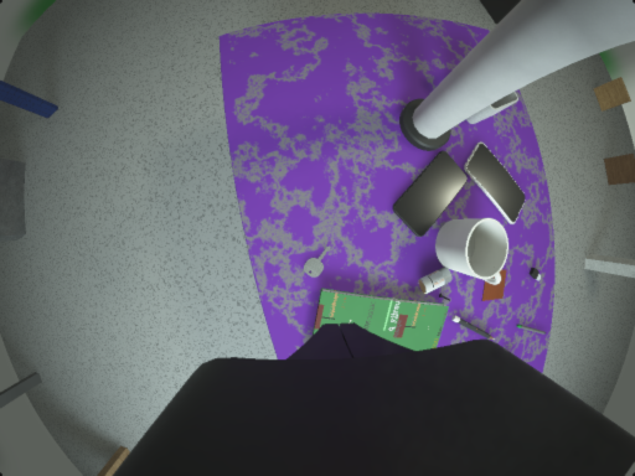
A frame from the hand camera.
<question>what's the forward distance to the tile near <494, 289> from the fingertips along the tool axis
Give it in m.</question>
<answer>The tile near <494, 289> is 0.258 metres ahead.</answer>
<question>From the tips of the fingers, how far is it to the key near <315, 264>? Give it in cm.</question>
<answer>roughly 25.2 centimetres</answer>
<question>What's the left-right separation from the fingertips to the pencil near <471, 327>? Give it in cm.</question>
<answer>About 27.6 centimetres to the right.</answer>
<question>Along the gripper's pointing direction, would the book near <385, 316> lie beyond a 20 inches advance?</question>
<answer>no</answer>
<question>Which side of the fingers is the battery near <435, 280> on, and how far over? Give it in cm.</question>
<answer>Best guess: 17.5 centimetres to the right.</answer>
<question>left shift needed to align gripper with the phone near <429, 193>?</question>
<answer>no</answer>
